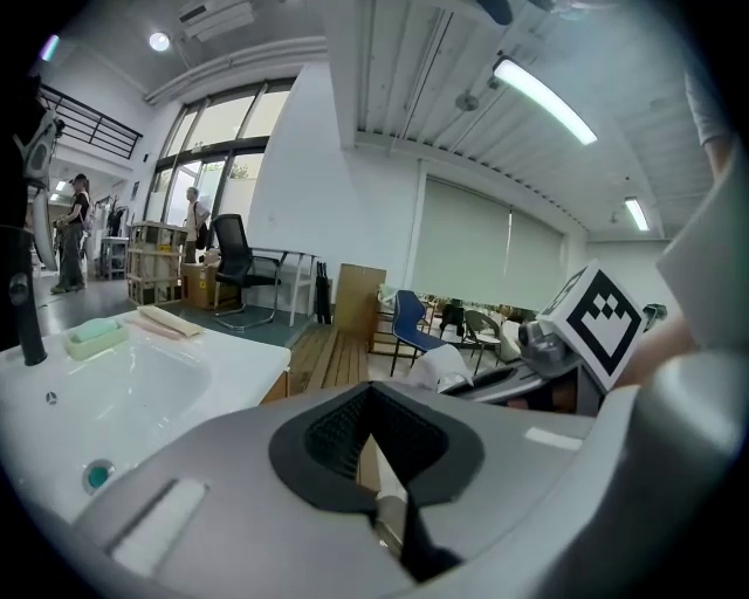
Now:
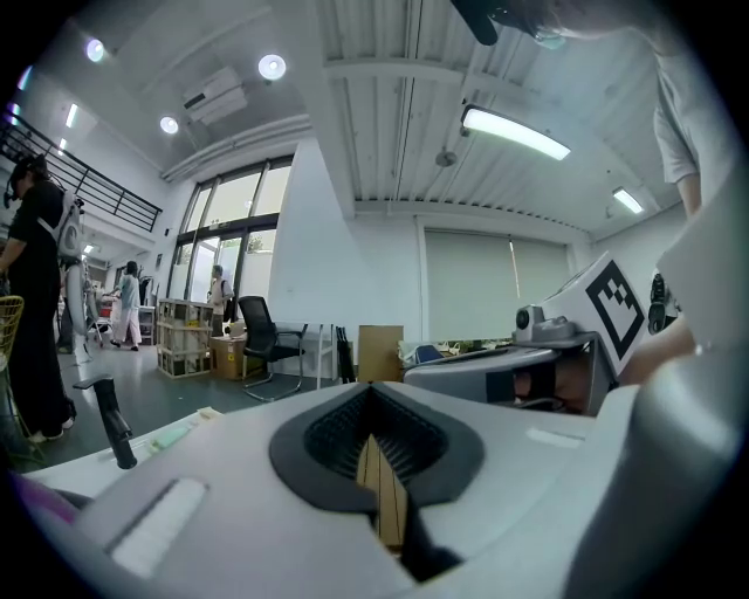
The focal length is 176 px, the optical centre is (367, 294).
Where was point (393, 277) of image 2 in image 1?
[385, 219]
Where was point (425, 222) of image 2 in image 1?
[429, 169]
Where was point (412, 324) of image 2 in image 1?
[396, 269]
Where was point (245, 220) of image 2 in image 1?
[231, 142]
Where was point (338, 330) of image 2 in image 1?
[319, 265]
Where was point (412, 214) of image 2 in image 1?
[417, 157]
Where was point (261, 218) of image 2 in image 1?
[249, 140]
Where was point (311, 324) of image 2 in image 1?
[290, 254]
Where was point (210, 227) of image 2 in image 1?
[192, 150]
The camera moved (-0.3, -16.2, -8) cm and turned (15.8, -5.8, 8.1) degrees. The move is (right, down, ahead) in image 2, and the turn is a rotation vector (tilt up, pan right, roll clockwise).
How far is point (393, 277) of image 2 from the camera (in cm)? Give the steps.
In image 1: (385, 219)
Lens distortion: small
Corrected for the turn = (385, 219) rotated by (-15.8, 5.8, -8.1) degrees = (394, 268)
Disparity in y = 268 - 277 = -9 px, too small to triangulate
Depth ≈ 247.7 cm
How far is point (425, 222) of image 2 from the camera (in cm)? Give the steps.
In image 1: (429, 169)
Lens distortion: too large to triangulate
Depth ≈ 265.4 cm
